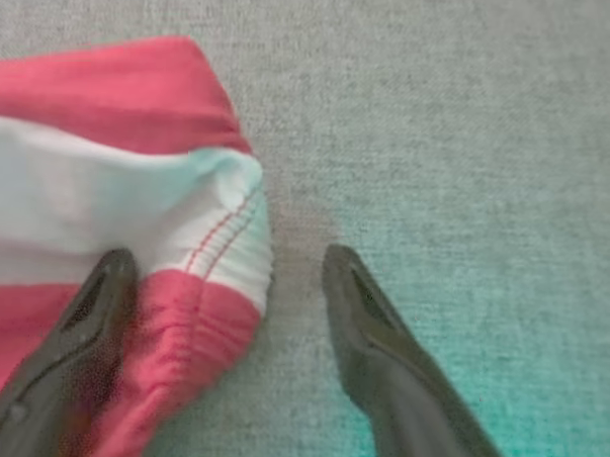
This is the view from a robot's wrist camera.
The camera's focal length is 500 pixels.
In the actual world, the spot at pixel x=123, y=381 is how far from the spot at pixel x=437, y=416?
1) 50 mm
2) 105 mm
1
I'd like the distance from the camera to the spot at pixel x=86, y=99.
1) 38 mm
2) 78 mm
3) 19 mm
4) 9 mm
2
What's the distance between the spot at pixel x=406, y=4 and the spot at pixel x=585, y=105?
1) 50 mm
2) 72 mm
1
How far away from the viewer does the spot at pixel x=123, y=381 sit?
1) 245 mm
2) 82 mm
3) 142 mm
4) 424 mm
2
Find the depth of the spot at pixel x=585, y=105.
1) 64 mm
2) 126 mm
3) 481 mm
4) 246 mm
2
